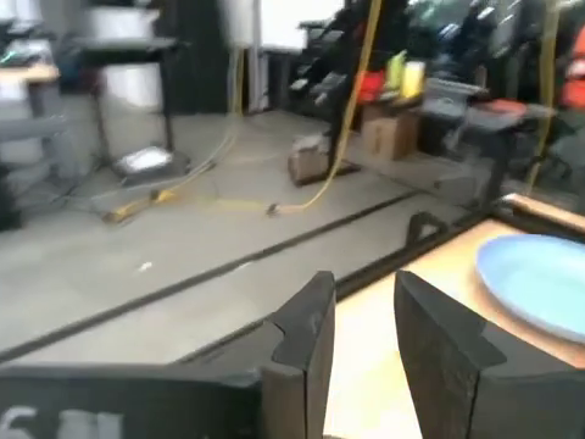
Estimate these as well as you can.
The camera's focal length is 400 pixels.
In the depth comparison of pixel (90, 254) and pixel (413, 134), the closer one is pixel (90, 254).
Measured in 3D, the distance from pixel (90, 254) to pixel (369, 124) is 2.50 meters.
Measured from the camera, pixel (334, 65) is 3.39 meters away.
Between pixel (148, 139) and pixel (351, 315), the one closer to the camera is pixel (351, 315).
